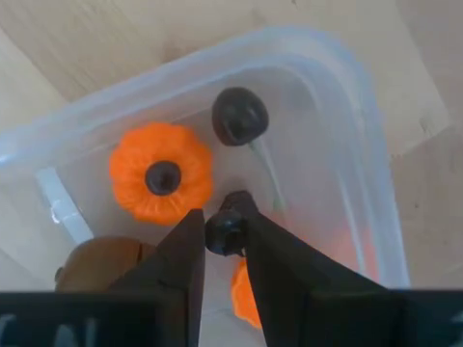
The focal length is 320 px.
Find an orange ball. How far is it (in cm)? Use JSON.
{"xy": [158, 173], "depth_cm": 13.1}
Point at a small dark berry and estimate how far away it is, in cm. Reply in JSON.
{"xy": [225, 234], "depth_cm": 10.2}
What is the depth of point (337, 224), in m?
0.167
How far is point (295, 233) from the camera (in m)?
0.170
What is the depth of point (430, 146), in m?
0.150
